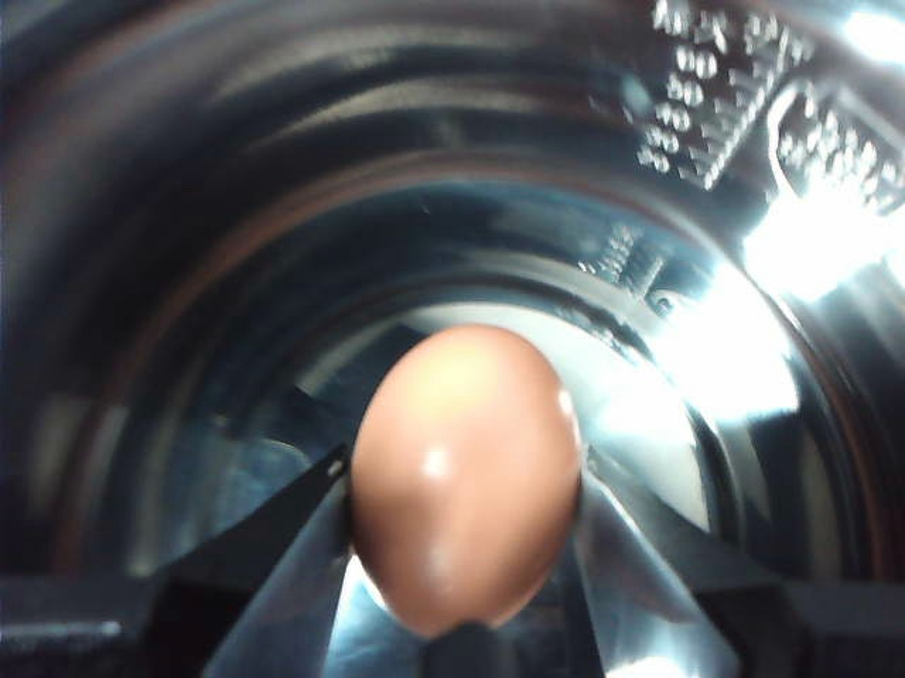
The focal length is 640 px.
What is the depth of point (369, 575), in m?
0.11
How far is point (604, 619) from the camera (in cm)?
10.8
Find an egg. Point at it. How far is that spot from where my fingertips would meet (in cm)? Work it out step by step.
Where the fingertips would meet: at (463, 459), depth: about 13.4 cm
Egg: at (463, 483), depth: about 9.9 cm
Ahead = object depth - fingertip depth = 9.9 - 13.4 = -3.5 cm
Right of the fingertips: about 0.0 cm
Down from the fingertips: about -0.3 cm
Distance = sqrt(ahead^2 + right^2 + down^2) = sqrt((-3.5)^2 + 0.0^2 + (-0.3)^2) = 3.5 cm
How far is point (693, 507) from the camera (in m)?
0.17
